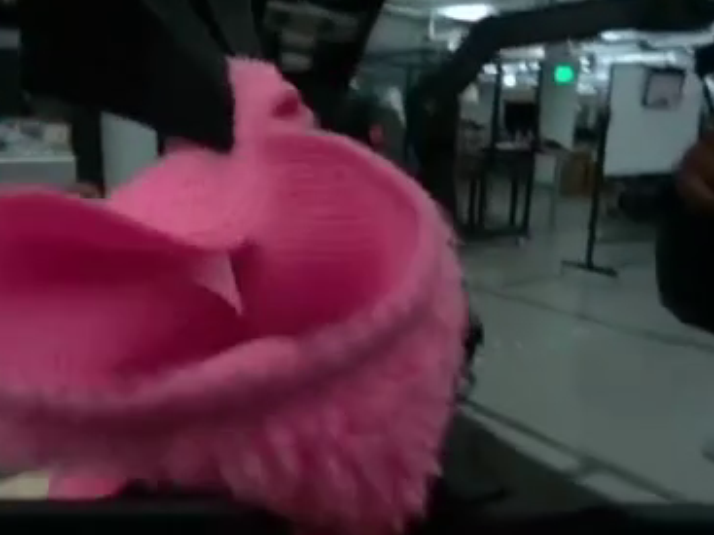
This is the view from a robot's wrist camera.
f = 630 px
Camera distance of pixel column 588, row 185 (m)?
5.108 m

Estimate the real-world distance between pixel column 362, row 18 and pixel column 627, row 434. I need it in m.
2.806 m

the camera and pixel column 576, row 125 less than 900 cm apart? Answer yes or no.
Yes

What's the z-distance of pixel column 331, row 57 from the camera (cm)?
27.0 cm

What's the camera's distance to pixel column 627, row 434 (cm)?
272.8 cm

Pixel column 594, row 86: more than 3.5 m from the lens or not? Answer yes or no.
Yes

